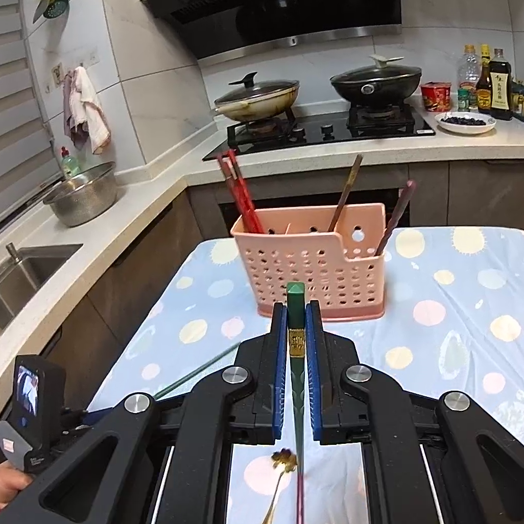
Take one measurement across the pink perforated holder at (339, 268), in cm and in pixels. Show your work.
Real span ≈ 17.8 cm
Edge pixels: (245, 267), (383, 261)
Apparent span = sqrt((383 - 245)^2 + (267 - 261)^2) = 138 px
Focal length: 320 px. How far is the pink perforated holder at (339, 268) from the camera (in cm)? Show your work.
Distance from the camera = focal length * real span / apparent span = 320 * 17.8 / 138 = 41.3 cm
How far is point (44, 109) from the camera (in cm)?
89.0
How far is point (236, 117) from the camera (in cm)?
104.8
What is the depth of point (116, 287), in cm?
66.0
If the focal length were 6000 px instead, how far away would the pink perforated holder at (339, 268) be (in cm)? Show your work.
Distance from the camera = focal length * real span / apparent span = 6000 * 17.8 / 138 = 773.9 cm
